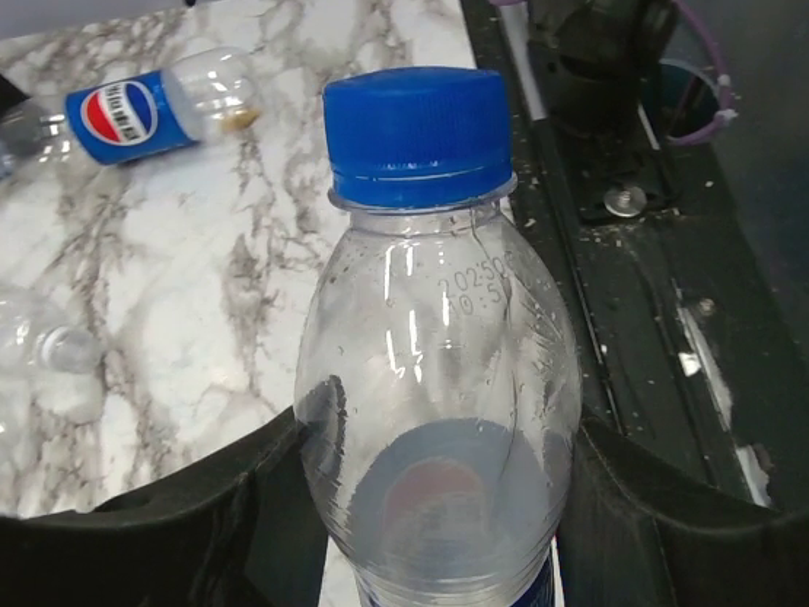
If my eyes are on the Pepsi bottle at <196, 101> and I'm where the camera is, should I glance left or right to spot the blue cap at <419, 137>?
Right
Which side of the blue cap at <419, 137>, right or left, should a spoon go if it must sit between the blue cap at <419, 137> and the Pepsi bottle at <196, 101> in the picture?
Left
